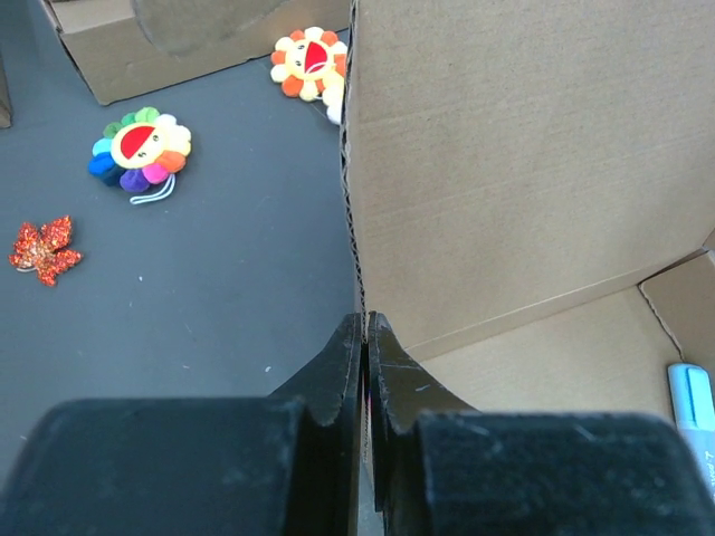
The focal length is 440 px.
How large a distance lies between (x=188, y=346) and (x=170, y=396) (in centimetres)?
3.2

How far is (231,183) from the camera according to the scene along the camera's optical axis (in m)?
0.328

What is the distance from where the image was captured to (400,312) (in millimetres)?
219

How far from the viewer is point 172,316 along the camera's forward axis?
0.946ft

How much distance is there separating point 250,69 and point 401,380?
1.154ft

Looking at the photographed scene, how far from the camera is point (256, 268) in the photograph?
308 mm

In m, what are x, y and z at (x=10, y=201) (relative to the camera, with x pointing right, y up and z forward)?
(-0.244, 0.047, 0.299)

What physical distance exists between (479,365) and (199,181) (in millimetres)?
242

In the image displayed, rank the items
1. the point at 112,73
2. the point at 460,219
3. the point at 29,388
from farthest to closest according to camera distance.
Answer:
the point at 112,73, the point at 29,388, the point at 460,219

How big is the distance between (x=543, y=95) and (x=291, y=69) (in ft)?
0.846

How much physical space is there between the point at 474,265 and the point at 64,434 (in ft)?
0.657

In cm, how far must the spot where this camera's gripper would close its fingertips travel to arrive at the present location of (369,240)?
3.6

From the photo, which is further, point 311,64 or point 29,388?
point 311,64

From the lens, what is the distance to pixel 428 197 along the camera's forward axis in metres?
0.165

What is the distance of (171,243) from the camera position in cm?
30.5

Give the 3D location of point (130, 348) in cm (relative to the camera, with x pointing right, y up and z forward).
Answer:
(-14.9, -5.1, 27.7)

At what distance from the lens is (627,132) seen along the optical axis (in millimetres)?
178

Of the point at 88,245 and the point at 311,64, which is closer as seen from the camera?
the point at 88,245

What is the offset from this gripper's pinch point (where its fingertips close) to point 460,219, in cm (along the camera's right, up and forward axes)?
(4.0, 4.0, 3.5)

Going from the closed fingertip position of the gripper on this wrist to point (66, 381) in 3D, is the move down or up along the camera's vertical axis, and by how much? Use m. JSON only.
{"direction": "down", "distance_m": 0.050}

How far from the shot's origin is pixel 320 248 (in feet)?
1.049

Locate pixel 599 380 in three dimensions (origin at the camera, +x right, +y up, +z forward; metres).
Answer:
(0.169, -0.080, 0.310)

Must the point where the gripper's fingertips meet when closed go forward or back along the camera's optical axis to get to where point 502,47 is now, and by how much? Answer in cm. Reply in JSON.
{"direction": "back", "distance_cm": 1.8}

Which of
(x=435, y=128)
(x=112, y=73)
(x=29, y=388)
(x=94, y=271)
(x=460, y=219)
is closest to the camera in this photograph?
(x=435, y=128)

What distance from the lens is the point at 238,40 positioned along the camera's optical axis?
34.7 cm

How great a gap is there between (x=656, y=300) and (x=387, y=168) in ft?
0.959

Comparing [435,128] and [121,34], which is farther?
[121,34]
